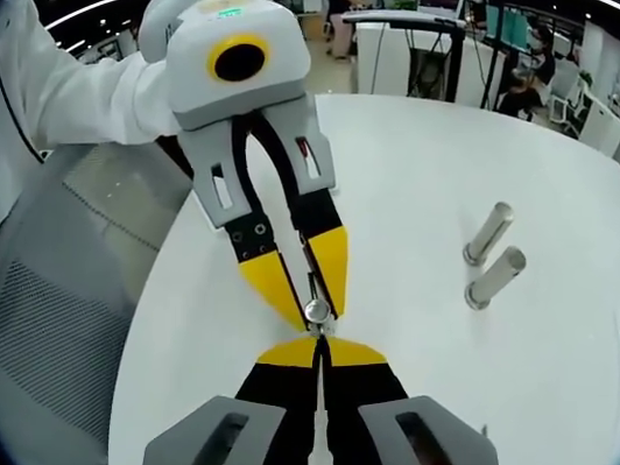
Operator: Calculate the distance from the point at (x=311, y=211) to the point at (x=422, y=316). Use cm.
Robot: They're about 12.5 centimeters apart.
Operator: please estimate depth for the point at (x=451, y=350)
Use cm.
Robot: I'd estimate 15.2 centimeters.
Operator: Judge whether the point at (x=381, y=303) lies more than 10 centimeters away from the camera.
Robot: Yes
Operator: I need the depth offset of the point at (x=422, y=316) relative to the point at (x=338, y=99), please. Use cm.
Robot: My estimate is -24.2 centimeters.
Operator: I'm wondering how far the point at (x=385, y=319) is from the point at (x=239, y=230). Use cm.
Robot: Around 12.8 centimeters.
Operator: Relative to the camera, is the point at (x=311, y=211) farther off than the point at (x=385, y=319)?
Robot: No
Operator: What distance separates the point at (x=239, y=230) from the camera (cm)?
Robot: Roughly 12.1 centimeters.
